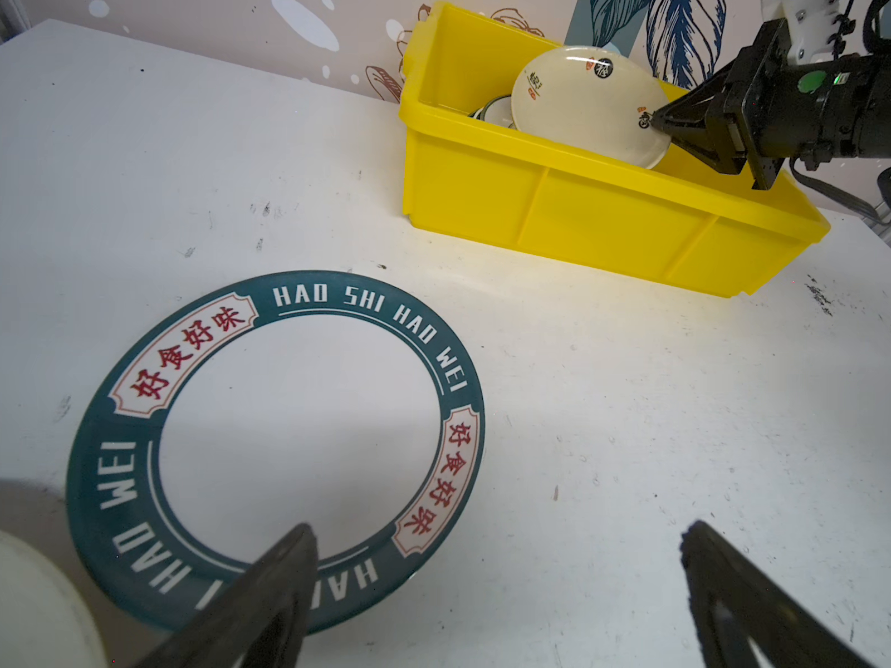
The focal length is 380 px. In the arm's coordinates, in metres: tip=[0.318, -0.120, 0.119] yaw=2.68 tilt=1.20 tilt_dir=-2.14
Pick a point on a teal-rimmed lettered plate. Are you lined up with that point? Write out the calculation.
Teal-rimmed lettered plate: at (302, 427)
Going straight down, the gripper lands at: (429, 606)
Gap right in the image ≈ -0.077 m
Gap up in the image ≈ 0.071 m
Image right, in the arm's axes = (cos(yaw), sin(yaw)) = (cos(2.68), sin(2.68)) = (-0.895, 0.445)
Image up, in the arm's axes = (-sin(yaw), cos(yaw)) = (-0.445, -0.895)
Move = gap right * image right + gap up * image up = -0.077 * (-0.895, 0.445) + 0.071 * (-0.445, -0.895) = (0.037, -0.098) m
Goal = tip + move = (0.318, -0.120) + (0.037, -0.098) = (0.355, -0.218) m
Length of the move = sqrt(0.037^2 + (-0.098)^2) = 0.105 m
Lined up (within 0.02 m)? 0.105 >= 0.02, so no
